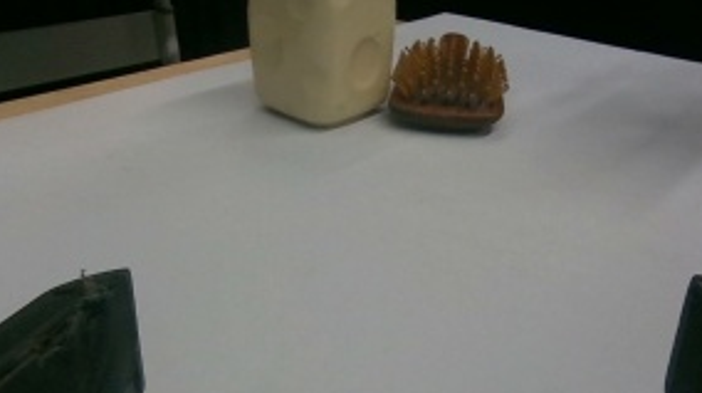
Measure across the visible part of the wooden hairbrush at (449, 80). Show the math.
Actual size ≈ 8.6 cm
Edges: (393, 75), (507, 87)
Size in pixels = √((507 - 393)² + (87 - 75)²) = 115 px
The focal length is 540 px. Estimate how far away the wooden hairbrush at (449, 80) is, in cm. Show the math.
Depth = focal length × actual size / size in pixels = 540 × 8.6 / 115 = 40.4 cm
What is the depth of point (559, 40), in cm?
60.3
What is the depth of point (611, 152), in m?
0.365
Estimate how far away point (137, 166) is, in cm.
32.4
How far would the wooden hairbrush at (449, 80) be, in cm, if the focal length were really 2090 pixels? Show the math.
Depth = focal length × actual size / size in pixels = 2090 × 8.6 / 115 = 156.3 cm
